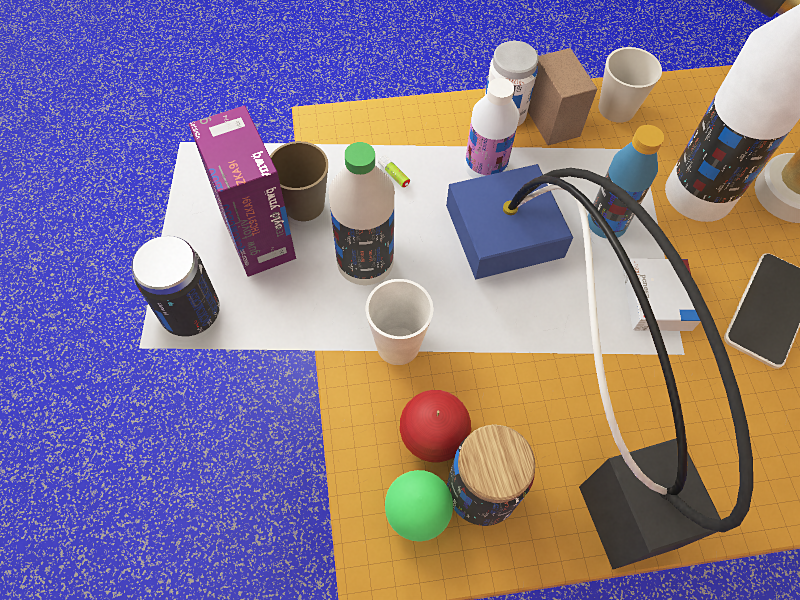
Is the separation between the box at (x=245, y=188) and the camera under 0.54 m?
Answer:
no
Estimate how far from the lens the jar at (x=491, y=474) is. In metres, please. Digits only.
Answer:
0.616
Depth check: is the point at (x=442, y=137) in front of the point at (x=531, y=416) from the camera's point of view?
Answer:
no
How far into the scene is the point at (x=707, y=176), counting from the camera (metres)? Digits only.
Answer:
0.821
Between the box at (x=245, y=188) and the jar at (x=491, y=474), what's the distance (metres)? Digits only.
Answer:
0.366
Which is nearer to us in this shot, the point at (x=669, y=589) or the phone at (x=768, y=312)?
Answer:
phone at (x=768, y=312)
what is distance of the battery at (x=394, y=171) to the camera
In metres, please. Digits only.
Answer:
0.897
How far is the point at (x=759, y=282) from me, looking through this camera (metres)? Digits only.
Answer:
0.835
